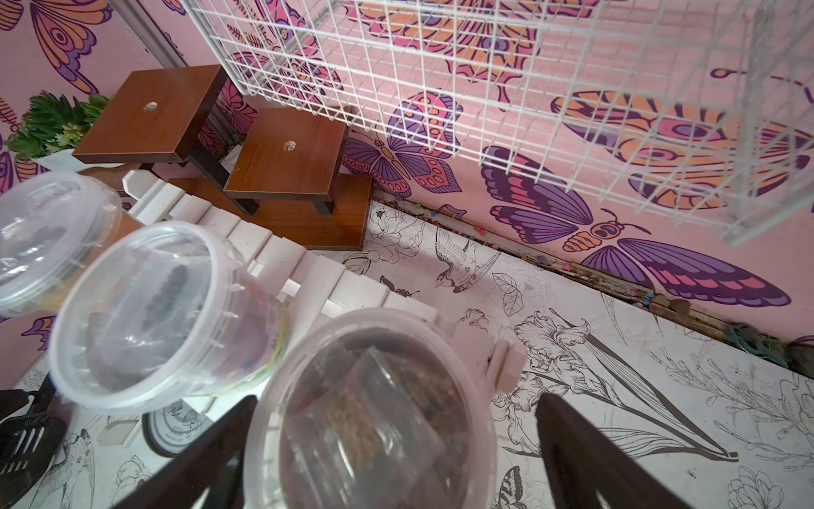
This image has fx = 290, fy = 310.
Centering the tool tip on the brown stepped stand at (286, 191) calls for a sideways translation of 0.15 m to the left.
For the fingertips to be even with the brown stepped stand, the arm must advance 0.30 m.
